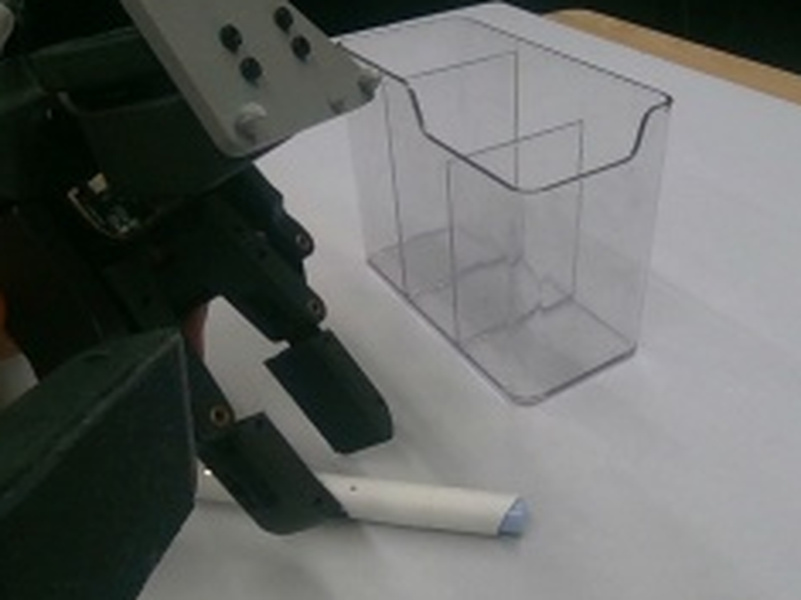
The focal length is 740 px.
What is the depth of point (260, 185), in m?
0.228
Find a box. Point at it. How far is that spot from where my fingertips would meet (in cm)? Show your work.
Where the fingertips would meet: at (504, 353), depth ≈ 11.2 cm
Box: at (543, 284), depth ≈ 24.0 cm
Forward = object depth - fingertip depth = 24.0 - 11.2 = 12.8 cm
Right of the fingertips ≈ 2.3 cm
Down from the fingertips ≈ -1.5 cm
Distance = √(forward² + right² + down²) = √(12.8² + 2.3² + (-1.5)²) = 13.1 cm
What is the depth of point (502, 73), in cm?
28.9
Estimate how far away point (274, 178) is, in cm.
42.9
